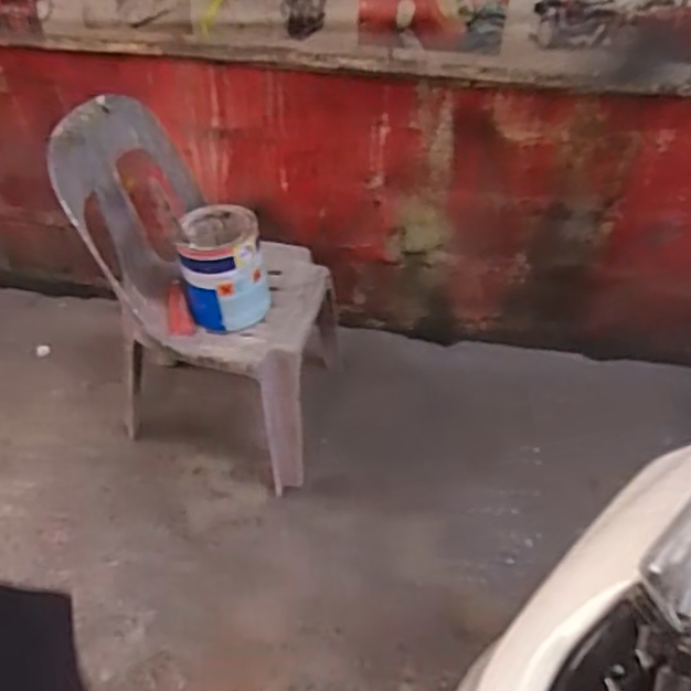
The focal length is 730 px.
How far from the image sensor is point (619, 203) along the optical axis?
2.08 m

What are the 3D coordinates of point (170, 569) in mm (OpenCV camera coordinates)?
(-380, 485, 1595)

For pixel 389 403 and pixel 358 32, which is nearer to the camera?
pixel 358 32

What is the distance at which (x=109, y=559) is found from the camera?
160.8cm

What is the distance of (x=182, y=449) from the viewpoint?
1815mm

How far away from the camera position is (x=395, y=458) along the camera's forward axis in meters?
1.81

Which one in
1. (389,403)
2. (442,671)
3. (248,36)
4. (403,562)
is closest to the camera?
(442,671)

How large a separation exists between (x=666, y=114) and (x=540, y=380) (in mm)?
767

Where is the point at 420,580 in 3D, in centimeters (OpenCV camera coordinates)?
(15.6, 49.1, 153.7)

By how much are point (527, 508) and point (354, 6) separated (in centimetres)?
123.1

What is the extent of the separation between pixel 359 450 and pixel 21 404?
36.40 inches

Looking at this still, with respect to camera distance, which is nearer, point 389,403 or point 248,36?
point 248,36

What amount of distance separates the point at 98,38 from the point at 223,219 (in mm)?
735

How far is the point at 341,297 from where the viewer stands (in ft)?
7.95

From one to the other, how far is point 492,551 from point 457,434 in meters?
0.34

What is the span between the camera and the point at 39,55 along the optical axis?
6.761 feet

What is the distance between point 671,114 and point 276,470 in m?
1.36

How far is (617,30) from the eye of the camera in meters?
1.67

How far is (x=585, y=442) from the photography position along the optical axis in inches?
71.52

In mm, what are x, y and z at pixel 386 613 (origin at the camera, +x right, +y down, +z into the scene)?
(82, 533, 1463)

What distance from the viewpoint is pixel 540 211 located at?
216.9 centimetres

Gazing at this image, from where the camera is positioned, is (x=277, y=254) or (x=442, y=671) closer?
(x=442, y=671)

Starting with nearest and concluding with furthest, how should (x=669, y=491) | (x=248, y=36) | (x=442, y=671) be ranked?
1. (x=669, y=491)
2. (x=442, y=671)
3. (x=248, y=36)
